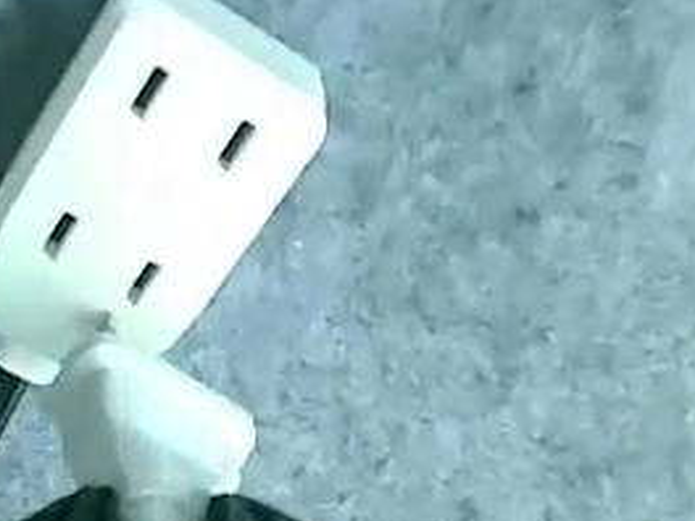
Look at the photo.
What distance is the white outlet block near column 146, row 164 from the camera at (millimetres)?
138 mm.

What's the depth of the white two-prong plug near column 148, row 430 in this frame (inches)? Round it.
5 in.

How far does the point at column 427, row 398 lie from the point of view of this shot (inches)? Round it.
7 in.

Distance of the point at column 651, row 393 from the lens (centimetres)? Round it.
17 cm.

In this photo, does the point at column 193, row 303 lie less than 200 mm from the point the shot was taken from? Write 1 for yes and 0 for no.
1

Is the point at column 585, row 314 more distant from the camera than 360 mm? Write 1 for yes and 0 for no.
0

